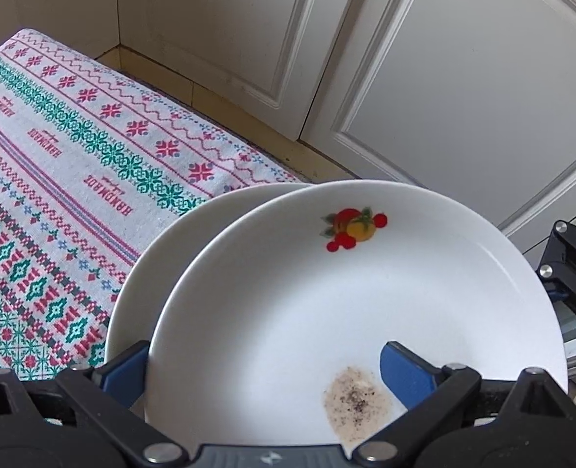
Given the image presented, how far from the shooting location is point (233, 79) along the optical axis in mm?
821

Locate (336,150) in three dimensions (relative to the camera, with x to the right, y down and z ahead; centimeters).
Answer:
(11.2, -19.5, 83.0)

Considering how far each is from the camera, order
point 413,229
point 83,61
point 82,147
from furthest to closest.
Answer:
1. point 83,61
2. point 82,147
3. point 413,229

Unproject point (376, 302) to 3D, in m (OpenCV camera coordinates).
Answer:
(0.041, 0.031, 0.162)

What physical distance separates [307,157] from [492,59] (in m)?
0.510

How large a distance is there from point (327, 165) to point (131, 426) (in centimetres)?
85.0

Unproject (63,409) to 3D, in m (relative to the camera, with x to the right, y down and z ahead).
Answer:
(-0.061, 0.047, 0.077)

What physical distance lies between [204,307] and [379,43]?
60.7 cm

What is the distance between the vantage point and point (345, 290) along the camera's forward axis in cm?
16.3

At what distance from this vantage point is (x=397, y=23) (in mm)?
531

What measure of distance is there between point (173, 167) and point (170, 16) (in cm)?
77.3

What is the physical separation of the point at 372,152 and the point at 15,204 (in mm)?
713

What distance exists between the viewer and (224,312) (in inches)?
5.73

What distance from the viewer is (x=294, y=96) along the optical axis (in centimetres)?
76.8

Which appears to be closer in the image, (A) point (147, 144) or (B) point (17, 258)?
(B) point (17, 258)

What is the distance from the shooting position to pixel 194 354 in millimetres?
137

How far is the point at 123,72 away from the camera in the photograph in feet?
3.289

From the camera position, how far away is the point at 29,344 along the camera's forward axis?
14.8cm

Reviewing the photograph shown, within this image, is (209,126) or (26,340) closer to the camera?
(26,340)

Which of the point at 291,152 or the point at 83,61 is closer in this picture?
the point at 83,61

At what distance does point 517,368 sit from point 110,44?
3.831ft

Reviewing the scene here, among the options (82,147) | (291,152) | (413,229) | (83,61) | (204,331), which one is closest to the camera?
(204,331)

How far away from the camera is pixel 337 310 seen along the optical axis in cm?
16.0
